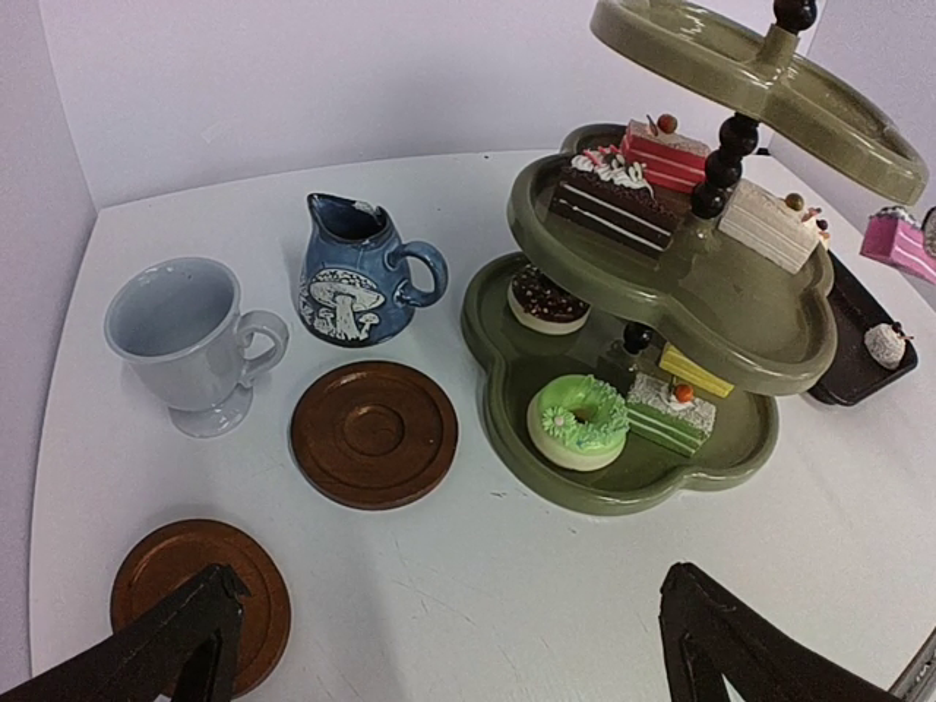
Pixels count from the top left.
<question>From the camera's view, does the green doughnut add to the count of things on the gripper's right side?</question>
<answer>yes</answer>
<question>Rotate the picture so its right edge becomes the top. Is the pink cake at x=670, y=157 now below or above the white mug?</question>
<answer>above</answer>
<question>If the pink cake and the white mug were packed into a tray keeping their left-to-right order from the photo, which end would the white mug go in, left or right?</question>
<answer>left</answer>
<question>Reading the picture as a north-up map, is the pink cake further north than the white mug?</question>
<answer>yes</answer>
